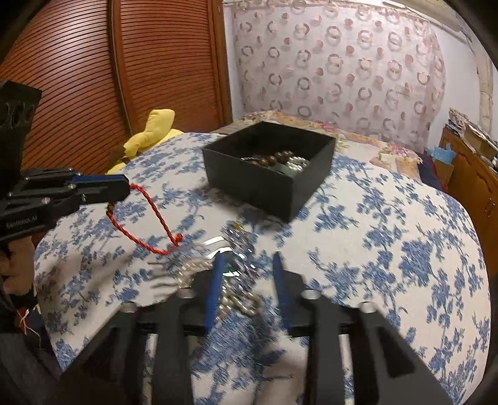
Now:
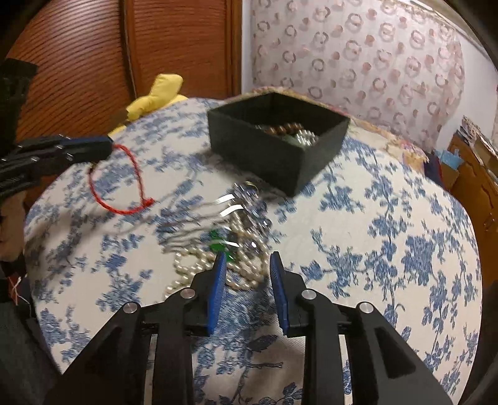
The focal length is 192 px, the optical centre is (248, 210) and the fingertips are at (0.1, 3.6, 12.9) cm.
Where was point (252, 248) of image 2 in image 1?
[254, 274]
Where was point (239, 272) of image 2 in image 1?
[245, 296]
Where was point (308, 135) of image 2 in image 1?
[299, 160]
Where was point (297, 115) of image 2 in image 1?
[286, 141]
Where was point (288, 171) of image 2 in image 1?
[282, 199]
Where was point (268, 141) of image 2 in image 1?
[260, 172]
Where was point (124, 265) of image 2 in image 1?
[136, 297]
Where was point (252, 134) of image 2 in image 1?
[245, 167]
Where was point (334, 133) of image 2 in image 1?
[323, 155]
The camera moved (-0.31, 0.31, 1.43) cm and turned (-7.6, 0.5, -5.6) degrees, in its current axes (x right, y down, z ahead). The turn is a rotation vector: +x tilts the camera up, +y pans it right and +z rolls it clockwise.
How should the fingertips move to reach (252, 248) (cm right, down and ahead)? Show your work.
In image 1: (254, 274)
Lens distortion: small
With the camera's turn undone = (254, 274) rotated by (7.6, -0.5, 5.6) degrees = (247, 247)
Disparity in x = 247 - 252 = -5 px, too small to triangulate
Depth ≈ 14.1 cm
Right of the camera = (x - centre x) × depth / focal length = (252 - 248) × 14.1 / 192 = 0.3 cm
Down from the camera = (y - centre y) × depth / focal length = (248 - 210) × 14.1 / 192 = 2.8 cm
Offset = (right, down, depth) - fingertips = (0.3, 2.8, 14.1) - (0.1, 3.6, 12.9) = (0.2, -0.8, 1.2) cm
Between the fingers? maybe
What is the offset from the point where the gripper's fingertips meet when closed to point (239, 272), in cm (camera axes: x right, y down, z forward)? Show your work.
In image 1: (245, 296)
Lens distortion: small
With the camera's turn undone = (245, 296) rotated by (7.6, -0.5, 5.6) degrees = (237, 266)
Disparity in y = 266 - 272 = -6 px, too small to triangulate
Depth ≈ 13.5 cm
Right of the camera = (x - centre x) × depth / focal length = (239 - 248) × 13.5 / 192 = -0.6 cm
Down from the camera = (y - centre y) × depth / focal length = (272 - 210) × 13.5 / 192 = 4.4 cm
Offset = (right, down, depth) - fingertips = (-0.6, 4.4, 13.5) - (0.1, 3.6, 12.9) = (-0.7, 0.8, 0.6) cm
Between the fingers? yes
